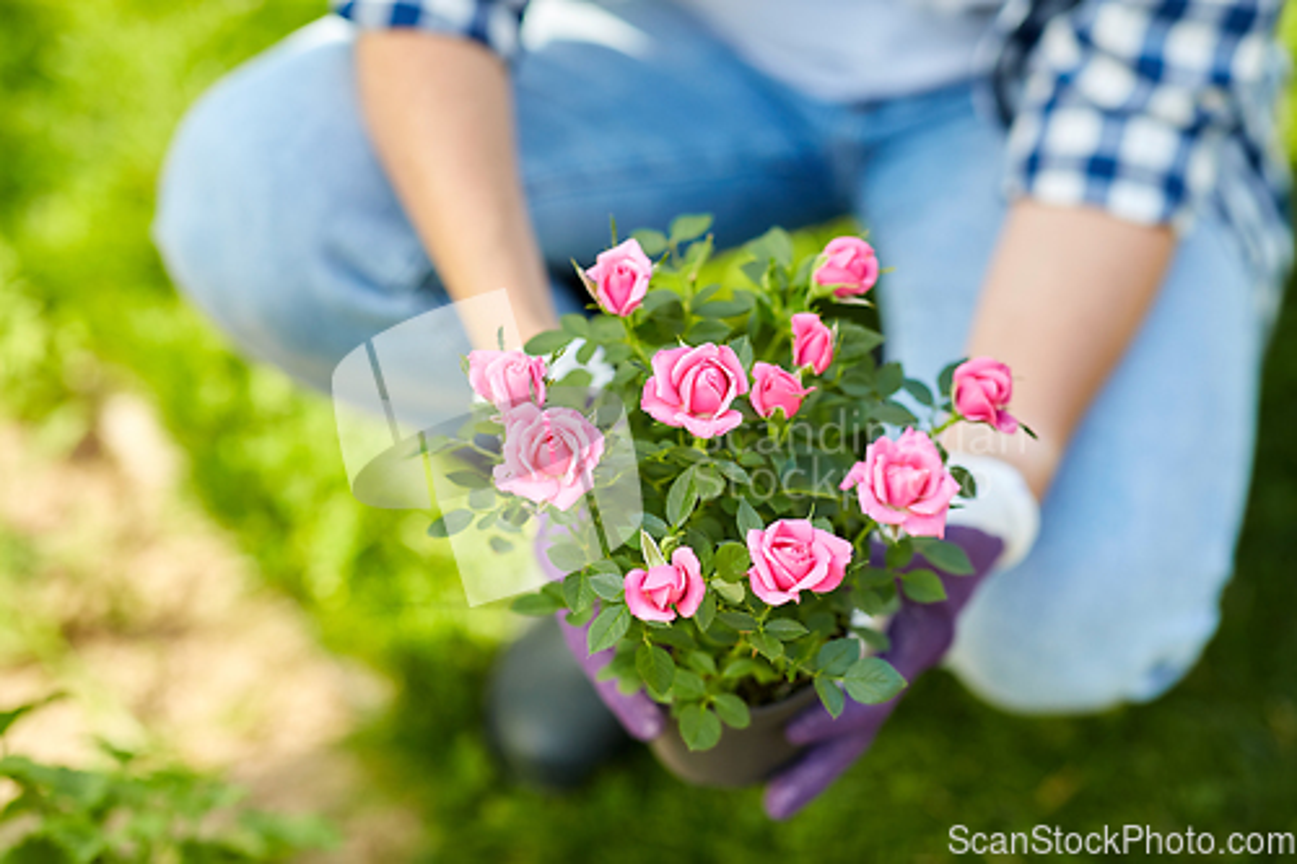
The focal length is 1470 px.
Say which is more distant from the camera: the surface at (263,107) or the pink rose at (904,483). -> the surface at (263,107)
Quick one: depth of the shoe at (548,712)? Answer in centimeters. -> 104.0 cm
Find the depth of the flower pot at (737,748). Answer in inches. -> 29.3 in
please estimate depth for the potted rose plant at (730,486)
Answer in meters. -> 0.639 m
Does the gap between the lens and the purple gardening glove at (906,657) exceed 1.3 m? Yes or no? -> no
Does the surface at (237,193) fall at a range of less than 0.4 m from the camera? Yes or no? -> no
